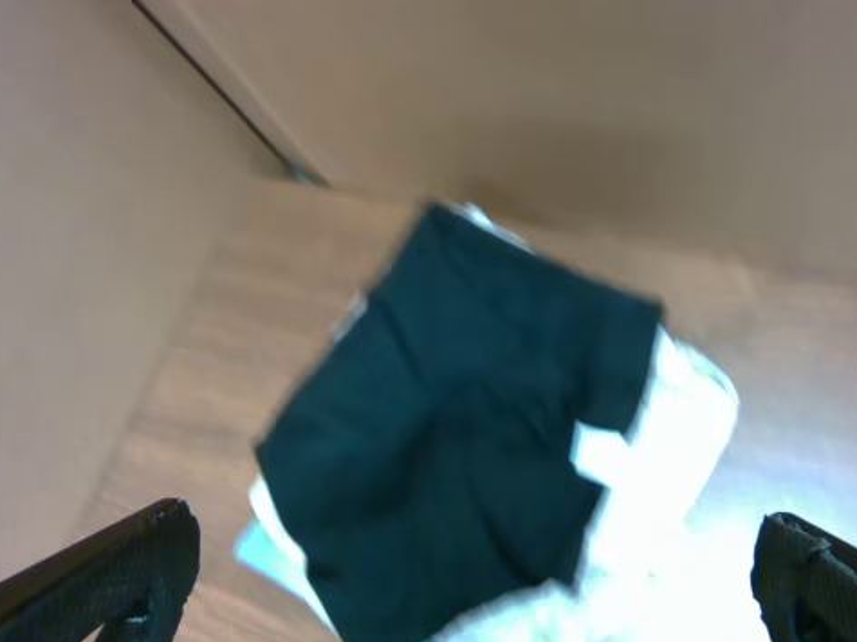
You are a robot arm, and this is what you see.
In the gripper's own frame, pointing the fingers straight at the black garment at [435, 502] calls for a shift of 3 centimeters left and 18 centimeters down.
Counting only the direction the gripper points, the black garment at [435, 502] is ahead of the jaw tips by 20 centimeters.
